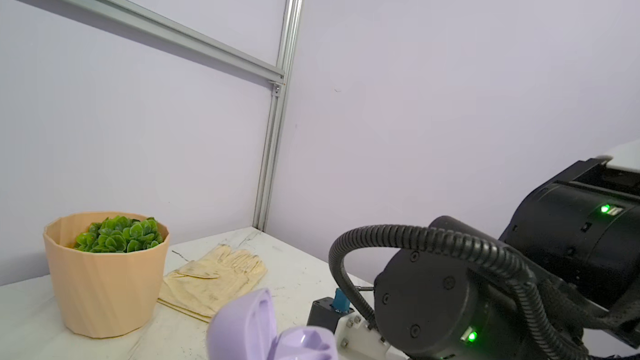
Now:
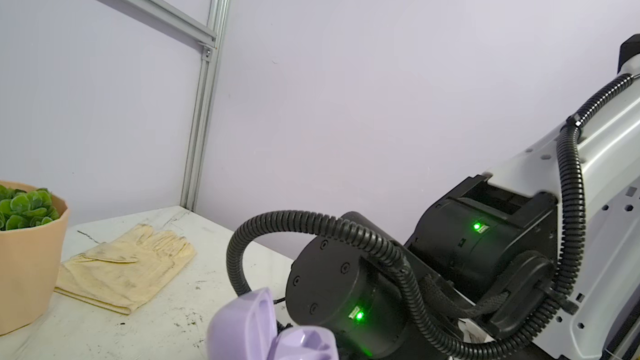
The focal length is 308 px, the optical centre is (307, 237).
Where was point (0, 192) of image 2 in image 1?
[122, 222]
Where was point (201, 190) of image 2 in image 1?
[271, 212]
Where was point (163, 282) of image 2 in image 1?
[240, 296]
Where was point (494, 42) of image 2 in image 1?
[571, 43]
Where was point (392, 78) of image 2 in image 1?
[456, 93]
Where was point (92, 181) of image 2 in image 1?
[183, 208]
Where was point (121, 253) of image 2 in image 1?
[205, 270]
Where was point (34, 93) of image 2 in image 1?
[143, 140]
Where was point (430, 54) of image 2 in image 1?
[497, 65]
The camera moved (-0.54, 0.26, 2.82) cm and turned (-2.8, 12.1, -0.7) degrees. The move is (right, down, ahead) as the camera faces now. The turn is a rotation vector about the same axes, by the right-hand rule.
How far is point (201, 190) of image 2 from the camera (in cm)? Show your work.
Match in image 1: (271, 212)
Lens distortion: small
With the camera's turn undone = (271, 212) rotated by (2.8, -12.1, 0.7) degrees = (202, 194)
Disparity in y = 194 - 190 = 4 px, too small to triangulate
Estimated depth: about 85.6 cm
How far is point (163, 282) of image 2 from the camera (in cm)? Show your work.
Match in image 1: (240, 296)
Lens distortion: small
With the camera's turn undone = (240, 296) rotated by (2.8, -12.1, 0.7) degrees = (168, 283)
Disparity in x = 168 - 163 = 5 px, too small to triangulate
Estimated depth: about 48.5 cm
